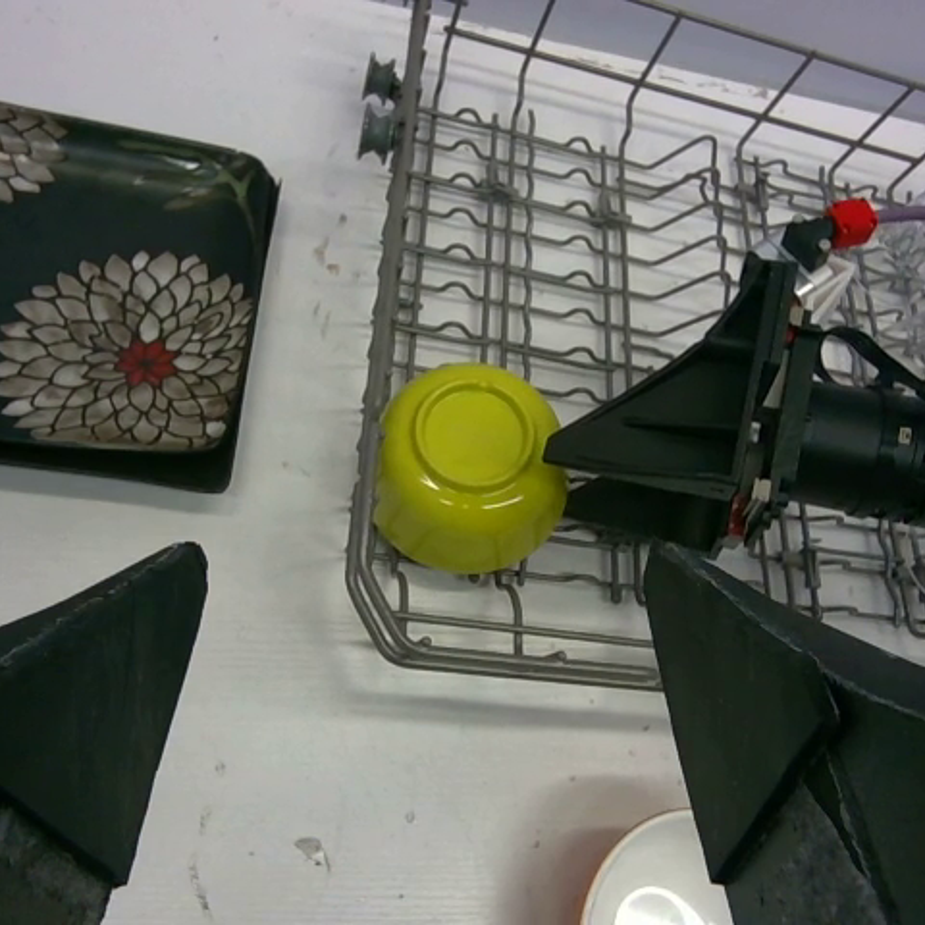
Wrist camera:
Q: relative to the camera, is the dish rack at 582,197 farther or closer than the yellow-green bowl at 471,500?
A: farther
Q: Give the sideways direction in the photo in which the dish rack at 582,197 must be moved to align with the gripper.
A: left
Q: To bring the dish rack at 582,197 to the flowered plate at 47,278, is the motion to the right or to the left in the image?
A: left
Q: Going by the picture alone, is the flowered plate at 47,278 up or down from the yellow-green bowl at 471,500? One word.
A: up
